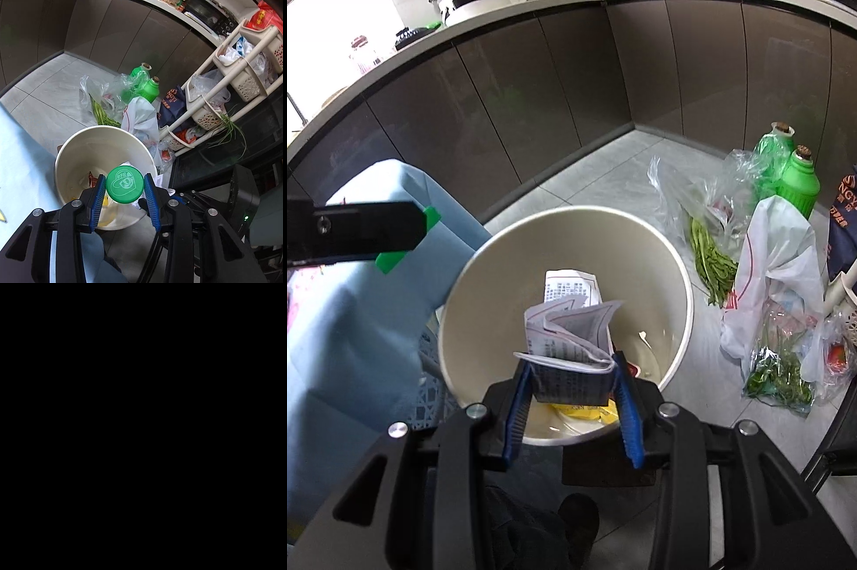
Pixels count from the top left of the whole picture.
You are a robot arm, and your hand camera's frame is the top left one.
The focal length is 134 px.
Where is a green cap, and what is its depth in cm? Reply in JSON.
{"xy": [125, 184], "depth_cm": 11.9}
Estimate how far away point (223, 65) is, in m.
0.406
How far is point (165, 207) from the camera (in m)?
0.077
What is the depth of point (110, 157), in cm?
37.0
